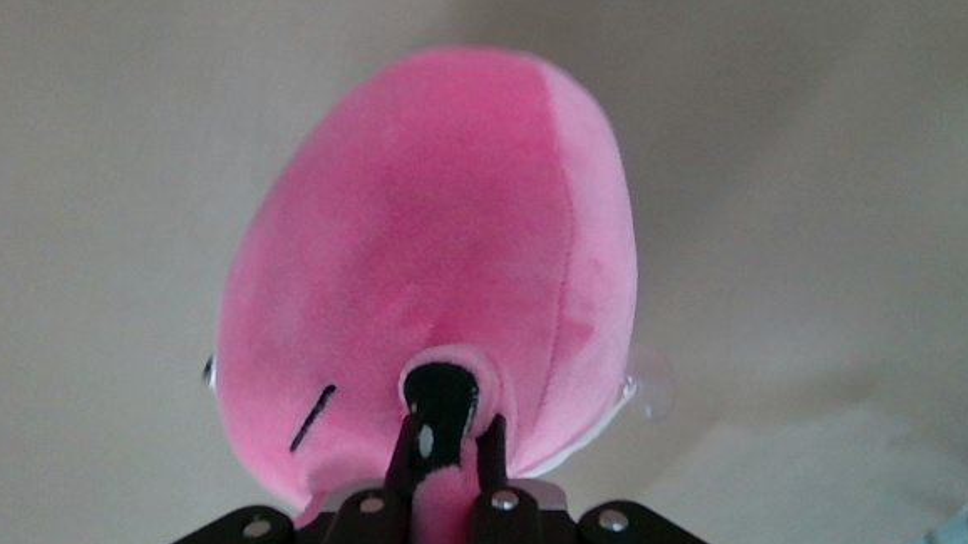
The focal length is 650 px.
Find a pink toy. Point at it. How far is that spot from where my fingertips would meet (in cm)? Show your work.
Where the fingertips would meet: at (453, 449), depth ≈ 16.4 cm
Pink toy: at (446, 226), depth ≈ 17.5 cm
Ahead = object depth − fingertip depth = 17.5 − 16.4 = 1.1 cm
Right of the fingertips ≈ -0.3 cm
Down from the fingertips ≈ -5.6 cm
Distance = √(ahead² + right² + down²) = √(1.1² + (-0.3)² + (-5.6)²) = 5.7 cm
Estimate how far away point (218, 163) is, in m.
0.48
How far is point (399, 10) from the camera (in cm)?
42.0
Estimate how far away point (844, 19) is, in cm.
42.7
